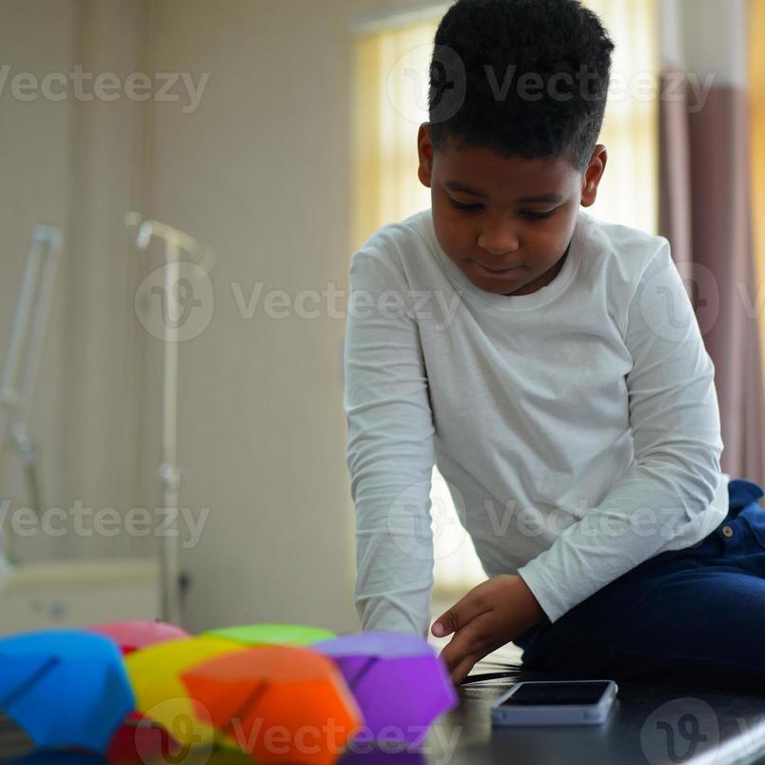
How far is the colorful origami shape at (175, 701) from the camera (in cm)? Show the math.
Edge pixels: (136, 712), (249, 647)
Real size parallel to the image plane ≈ 8.4 cm
Size in the image = √((249 - 136)² + (712 - 647)²) = 130 px
Focal length ≈ 1120 px
Depth = focal length · real size / size in the image = 1120 · 8.4 / 130 = 72.4 cm
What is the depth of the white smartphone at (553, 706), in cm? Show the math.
Edge pixels: (493, 704), (615, 702)
Real size parallel to the image plane ≈ 8.7 cm
Size in the image = √((615 - 493)² + (704 - 702)²) = 122 px
Depth = focal length · real size / size in the image = 1120 · 8.7 / 122 = 79.9 cm
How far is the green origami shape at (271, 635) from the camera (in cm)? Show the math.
Edge pixels: (205, 632), (336, 636)
Real size parallel to the image plane ≈ 9.0 cm
Size in the image = √((336 - 205)² + (636 - 632)²) = 131 px
Depth = focal length · real size / size in the image = 1120 · 9.0 / 131 = 76.9 cm
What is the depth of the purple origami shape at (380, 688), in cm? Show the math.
Edge pixels: (311, 647), (456, 704)
Real size parallel to the image plane ≈ 9.9 cm
Size in the image = √((456 - 311)² + (704 - 647)²) = 156 px
Depth = focal length · real size / size in the image = 1120 · 9.9 / 156 = 71.1 cm
